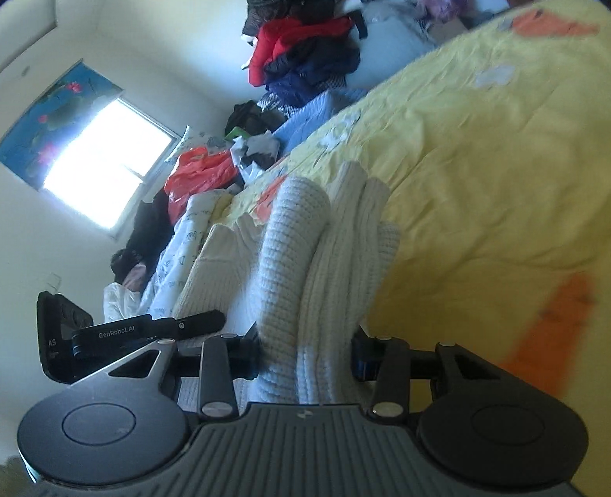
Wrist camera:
How do pixel (x=167, y=201) and pixel (x=103, y=347) compare, which is closer to the camera?
pixel (x=103, y=347)
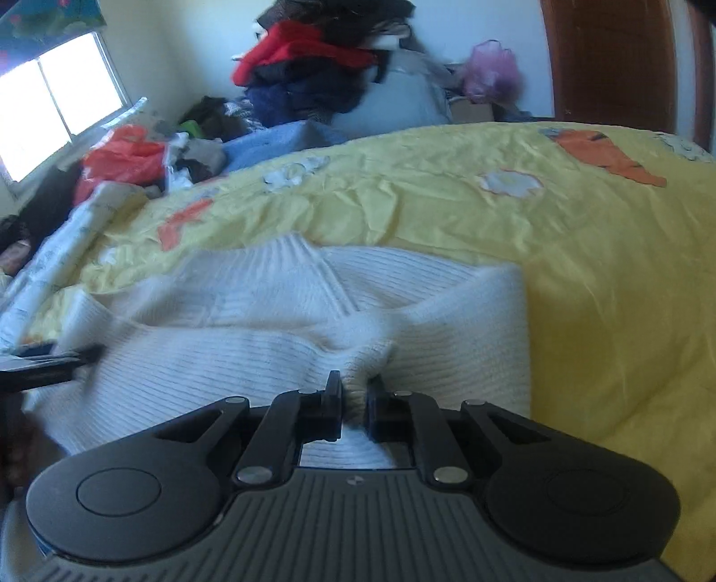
How do pixel (x=236, y=349) and pixel (x=530, y=365) compare, which is closer to the camera?
pixel (x=530, y=365)
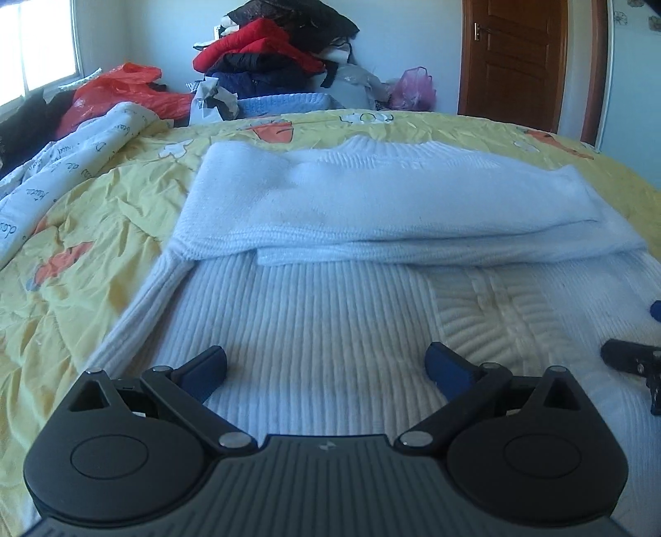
How do pixel (x=259, y=429) and pixel (x=505, y=109) compare, which is closer to the camera?
pixel (x=259, y=429)
